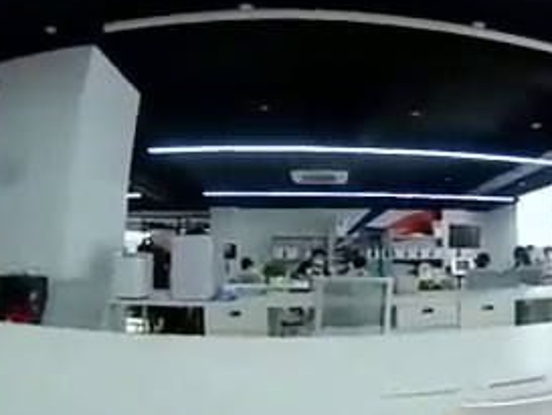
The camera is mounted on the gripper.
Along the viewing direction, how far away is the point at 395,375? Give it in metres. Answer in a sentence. The point at 395,375 is at a depth of 0.72 meters.
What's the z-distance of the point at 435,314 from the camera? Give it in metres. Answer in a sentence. In this image, the depth of the point at 435,314 is roughly 2.41 meters.
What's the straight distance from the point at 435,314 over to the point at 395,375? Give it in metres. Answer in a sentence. Between the point at 435,314 and the point at 395,375, the distance is 1.88 meters.
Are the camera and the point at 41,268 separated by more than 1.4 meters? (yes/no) yes
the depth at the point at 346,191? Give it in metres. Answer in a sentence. From the viewpoint of this photo, the point at 346,191 is 5.70 meters away.
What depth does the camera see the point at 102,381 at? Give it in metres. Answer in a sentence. The point at 102,381 lies at roughly 0.70 meters from the camera.
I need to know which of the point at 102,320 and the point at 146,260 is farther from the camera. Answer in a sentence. Seen from the camera, of the point at 102,320 and the point at 146,260 the further one is the point at 146,260.
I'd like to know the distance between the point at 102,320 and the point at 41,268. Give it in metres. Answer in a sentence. The 3D distance between the point at 102,320 and the point at 41,268 comes to 1.36 meters.
